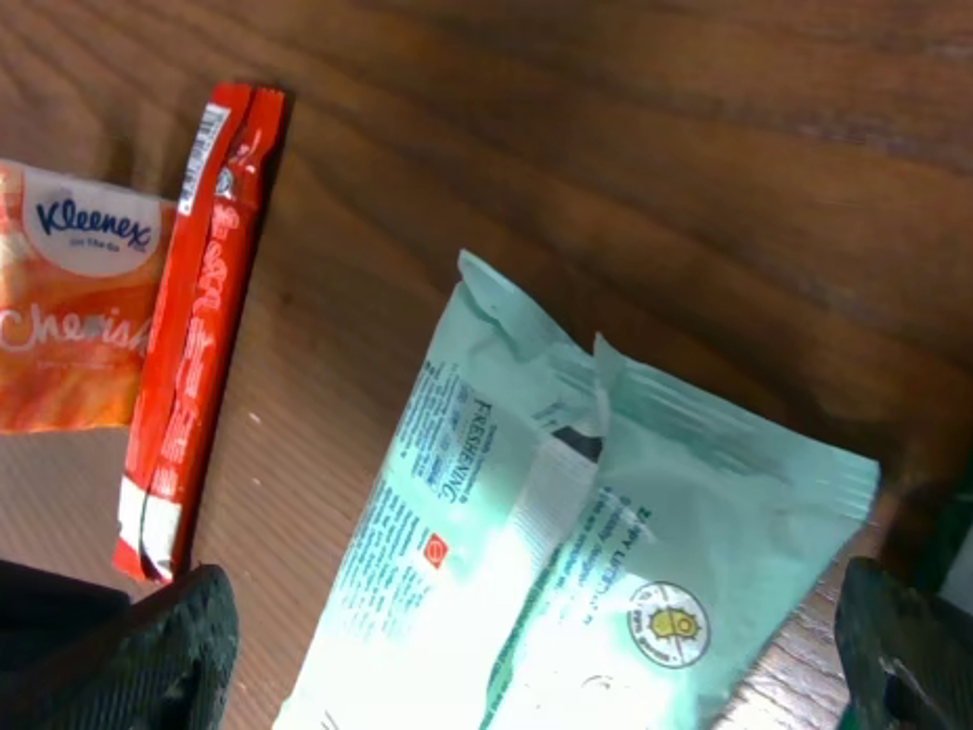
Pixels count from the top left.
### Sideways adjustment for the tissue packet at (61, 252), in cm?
left by 12.6

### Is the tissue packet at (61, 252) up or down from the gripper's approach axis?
up

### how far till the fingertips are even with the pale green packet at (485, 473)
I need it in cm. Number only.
2.8

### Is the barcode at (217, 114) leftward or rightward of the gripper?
left

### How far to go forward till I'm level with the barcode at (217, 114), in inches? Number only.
5.3

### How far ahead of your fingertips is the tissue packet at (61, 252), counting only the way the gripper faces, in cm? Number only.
10.8

